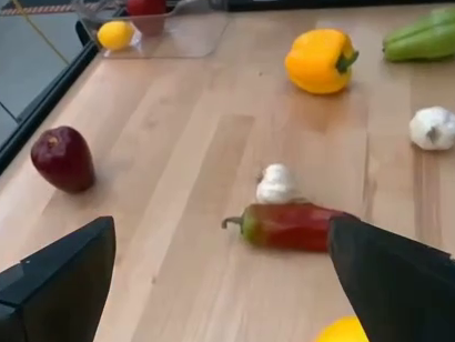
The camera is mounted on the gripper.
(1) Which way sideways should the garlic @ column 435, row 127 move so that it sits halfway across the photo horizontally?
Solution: left
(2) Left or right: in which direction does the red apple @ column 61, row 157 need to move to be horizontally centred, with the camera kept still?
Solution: right
